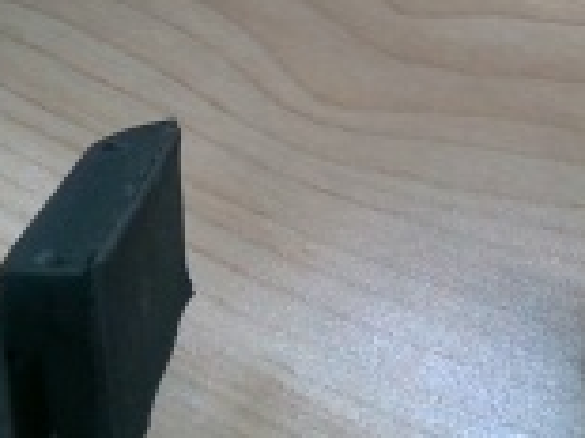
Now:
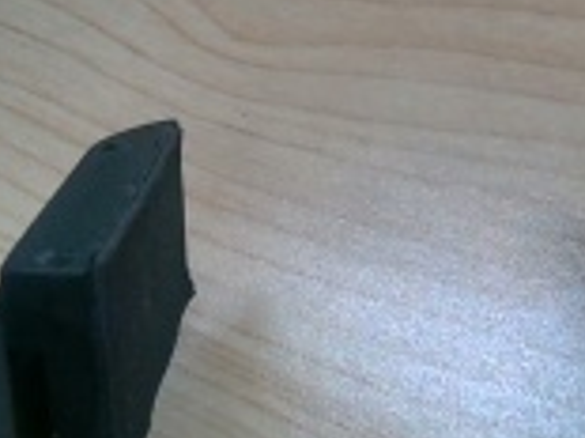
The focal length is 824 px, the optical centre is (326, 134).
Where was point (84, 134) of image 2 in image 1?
hidden
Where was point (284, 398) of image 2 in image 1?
out of view
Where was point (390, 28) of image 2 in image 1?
[469, 96]
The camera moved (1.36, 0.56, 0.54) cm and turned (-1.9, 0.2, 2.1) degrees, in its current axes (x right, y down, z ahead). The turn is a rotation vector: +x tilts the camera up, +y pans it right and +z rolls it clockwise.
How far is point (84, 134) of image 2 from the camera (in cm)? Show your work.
In image 1: hidden, so can't triangulate
Depth by eye ≈ 13.9 cm
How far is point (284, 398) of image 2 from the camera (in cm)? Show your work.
In image 1: out of view, so can't triangulate
Depth by eye ≈ 10.9 cm
